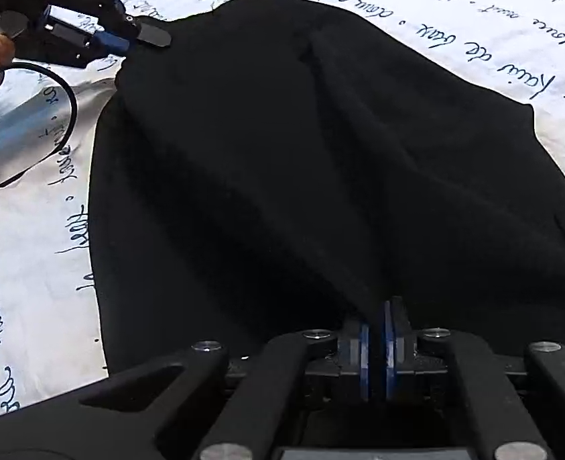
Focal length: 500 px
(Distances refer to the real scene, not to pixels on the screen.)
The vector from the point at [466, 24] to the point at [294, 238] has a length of 9.8 inches.
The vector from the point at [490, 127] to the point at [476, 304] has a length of 4.3 inches.
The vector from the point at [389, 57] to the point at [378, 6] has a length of 4.8 inches.
